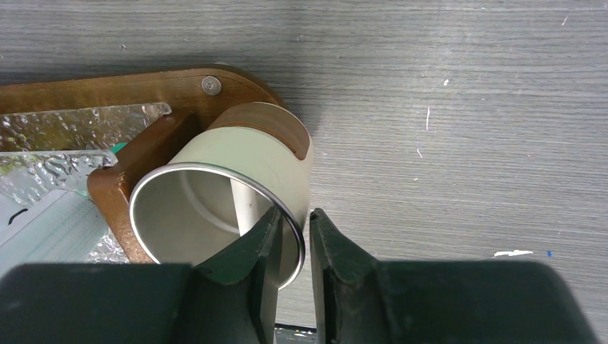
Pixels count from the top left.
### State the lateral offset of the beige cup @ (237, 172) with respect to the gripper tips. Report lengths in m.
Looks like 0.021 metres to the left.

